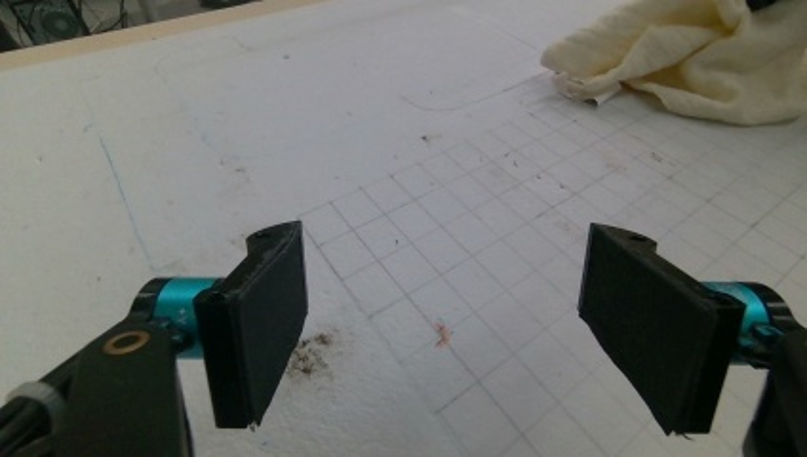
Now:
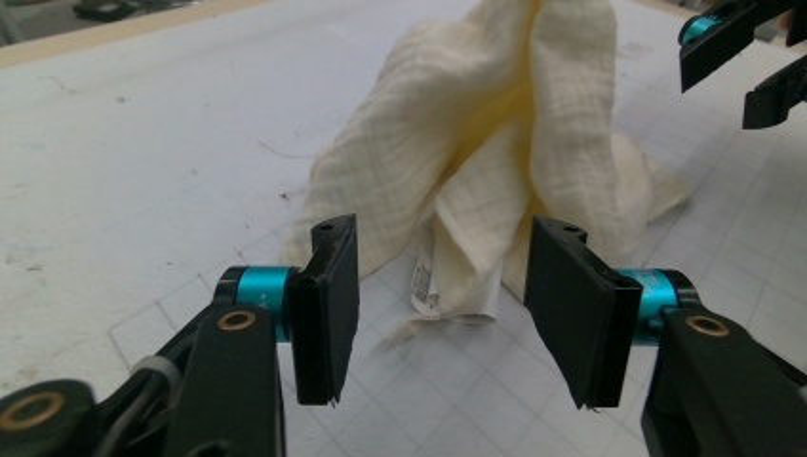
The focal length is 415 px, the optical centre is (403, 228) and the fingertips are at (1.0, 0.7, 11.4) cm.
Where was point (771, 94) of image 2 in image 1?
out of view
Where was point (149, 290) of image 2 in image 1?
[324, 193]
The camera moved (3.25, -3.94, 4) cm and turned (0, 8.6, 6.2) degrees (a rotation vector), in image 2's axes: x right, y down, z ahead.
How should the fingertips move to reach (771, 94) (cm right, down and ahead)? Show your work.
In image 1: out of view, so can't triangulate
Depth: about 17.2 cm
Right of the camera: about 15.4 cm
Down from the camera: about -5.6 cm
From the fingertips = (right, down, depth) - fingertips = (15.4, -5.6, 17.2) - (1.0, 0.7, 11.4) = (14.4, -6.3, 5.8) cm
Is that point where the fingertips would close? no
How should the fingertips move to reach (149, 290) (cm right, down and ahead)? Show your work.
In image 1: (324, 193)
Lens distortion: small
Without the rotation = (324, 193) rotated by (0, -8.6, -6.2) degrees = (254, 204)
Shift in x = 254 - 149 = 105 px
Pixels from centre = 254 - 403 = -149 px
Depth = (focal length * move right - pixels from centre * move ahead) / shift = (415 * 3.25 - (-149) * 4) / 105 = (1348.75 - (-596)) / 105 = 1944.75 / 105 = 18.5 cm
Right of the camera = (x - centre x) * depth / focal length = (149 - 403) * 18.5 / 415 = -11.3 cm
Down from the camera = (y - centre y) * depth / focal length = (290 - 228) * 18.5 / 415 = 2.8 cm
From the fingertips = (right, down, depth) - fingertips = (-11.3, 2.8, 18.5) - (1.0, 0.7, 11.4) = (-12.3, 2.1, 7.1) cm
Is that point where the fingertips would close? no
